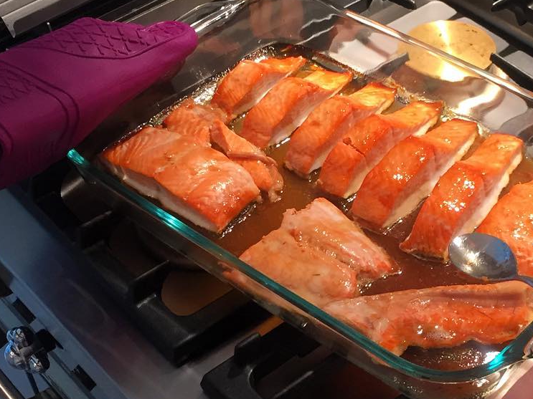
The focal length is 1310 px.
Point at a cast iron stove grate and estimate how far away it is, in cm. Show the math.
Location: (143, 278)
Endpoints: (31, 180), (218, 343)
Size in pixels = √((218 − 31)² + (343 − 180)²) = 248 px
Real size ≈ 15.1 cm
Depth = focal length × real size / size in pixels = 1310 × 15.1 / 248 = 79.8 cm
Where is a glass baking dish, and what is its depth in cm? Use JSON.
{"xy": [413, 79], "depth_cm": 91.7}
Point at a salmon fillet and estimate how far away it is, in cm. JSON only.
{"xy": [440, 314], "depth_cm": 74.6}
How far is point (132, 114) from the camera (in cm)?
90.1
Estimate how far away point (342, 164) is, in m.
0.85
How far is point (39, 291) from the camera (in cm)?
83.4
